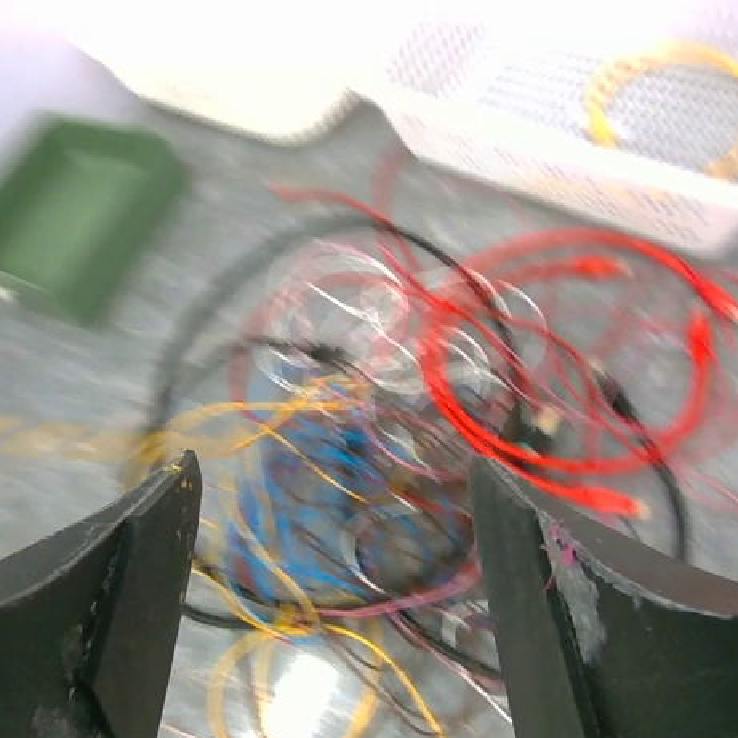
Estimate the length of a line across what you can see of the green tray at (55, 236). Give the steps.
Real size ≈ 21.0 cm
Edges: (8, 298), (119, 127)
Size in the image = sqrt((119 - 8)^2 + (298 - 127)^2) = 204 px
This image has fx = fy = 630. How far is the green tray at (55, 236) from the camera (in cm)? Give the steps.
Distance = focal length * real size / size in the image = 630 * 21.0 / 204 = 64.9 cm
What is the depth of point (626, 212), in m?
0.448
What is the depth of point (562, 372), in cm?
44.2
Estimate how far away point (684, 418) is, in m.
0.408
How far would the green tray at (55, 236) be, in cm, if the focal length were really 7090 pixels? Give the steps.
Distance = focal length * real size / size in the image = 7090 * 21.0 / 204 = 729.9 cm
